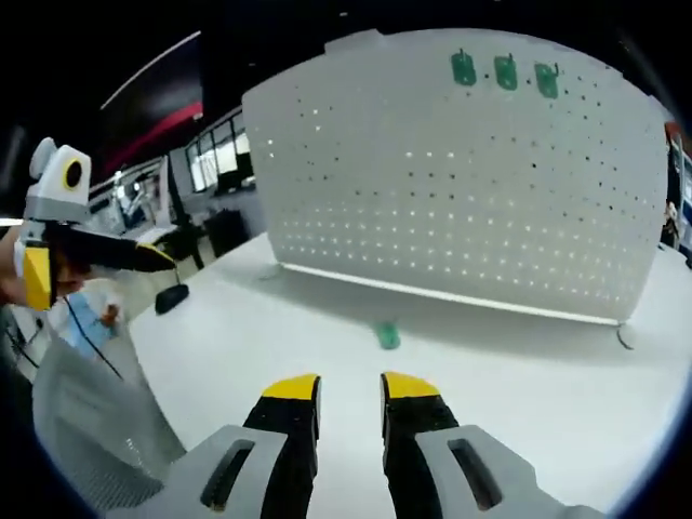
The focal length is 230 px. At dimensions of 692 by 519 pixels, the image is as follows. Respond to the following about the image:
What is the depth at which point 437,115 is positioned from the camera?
20.4 cm

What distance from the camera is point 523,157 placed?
0.178m

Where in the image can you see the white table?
(541, 378)

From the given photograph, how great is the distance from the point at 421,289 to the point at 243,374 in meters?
0.275

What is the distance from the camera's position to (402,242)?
0.312 m

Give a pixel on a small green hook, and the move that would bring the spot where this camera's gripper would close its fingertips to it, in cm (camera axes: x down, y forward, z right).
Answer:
[388,336], offset (2.9, 14.0, 3.5)

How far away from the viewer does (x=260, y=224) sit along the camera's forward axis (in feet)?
7.668

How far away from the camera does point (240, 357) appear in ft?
0.866

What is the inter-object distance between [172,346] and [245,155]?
2774 mm

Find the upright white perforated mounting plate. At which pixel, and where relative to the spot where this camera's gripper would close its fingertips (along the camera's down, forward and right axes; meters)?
[466,184], offset (-0.153, 0.103, 0.124)

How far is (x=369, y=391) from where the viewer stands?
21.0 cm

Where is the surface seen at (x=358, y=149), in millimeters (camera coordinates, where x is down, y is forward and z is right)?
(-155, 273, 10)

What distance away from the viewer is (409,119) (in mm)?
223

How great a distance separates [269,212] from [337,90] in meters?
0.259

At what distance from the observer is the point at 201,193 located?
402.5cm

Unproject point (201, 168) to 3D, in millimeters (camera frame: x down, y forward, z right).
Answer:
(-2246, 4011, -3354)

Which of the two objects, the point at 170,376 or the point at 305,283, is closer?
the point at 170,376

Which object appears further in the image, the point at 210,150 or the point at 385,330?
the point at 210,150

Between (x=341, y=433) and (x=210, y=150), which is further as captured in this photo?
(x=210, y=150)

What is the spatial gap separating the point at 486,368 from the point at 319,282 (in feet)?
0.976
